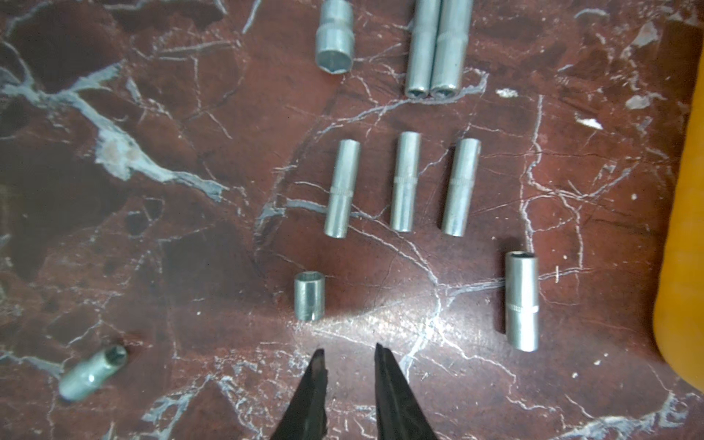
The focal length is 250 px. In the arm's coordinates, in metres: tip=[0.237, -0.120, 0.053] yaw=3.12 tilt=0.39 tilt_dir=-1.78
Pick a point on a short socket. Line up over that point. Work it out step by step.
Short socket: at (521, 261)
Going straight down, the gripper lands at: (345, 308)
Offset right in the image ≈ 0.094 m
Offset up in the image ≈ 0.025 m
Image right, in the arm's axes = (cos(yaw), sin(yaw)) = (cos(3.12), sin(3.12)) = (-1.000, 0.022)
Image up, in the arm's axes = (-sin(yaw), cos(yaw)) = (-0.022, -1.000)
Move = offset right × image right + offset up × image up = 0.094 × (-1.000, 0.022) + 0.025 × (-0.022, -1.000) = (-0.095, -0.023) m
New position = tip + move = (0.237, -0.120) + (-0.095, -0.023) = (0.142, -0.143) m
Length of the move = √((-0.095)² + (-0.023)²) = 0.098 m
Lined up to begin with (within 0.02 m)? 0.098 ≥ 0.02, so no
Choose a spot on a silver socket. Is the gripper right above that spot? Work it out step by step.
Silver socket: at (468, 150)
Going straight down, the gripper lands at: (345, 308)
Offset right in the image ≈ 0.060 m
Offset up in the image ≈ 0.079 m
Image right, in the arm's axes = (cos(yaw), sin(yaw)) = (cos(3.12), sin(3.12)) = (-1.000, 0.022)
Image up, in the arm's axes = (-sin(yaw), cos(yaw)) = (-0.022, -1.000)
Move = offset right × image right + offset up × image up = 0.060 × (-1.000, 0.022) + 0.079 × (-0.022, -1.000) = (-0.062, -0.078) m
New position = tip + move = (0.237, -0.120) + (-0.062, -0.078) = (0.175, -0.198) m
Length of the move = √((-0.062)² + (-0.078)²) = 0.100 m
Lined up (within 0.02 m)? 0.100 ≥ 0.02, so no
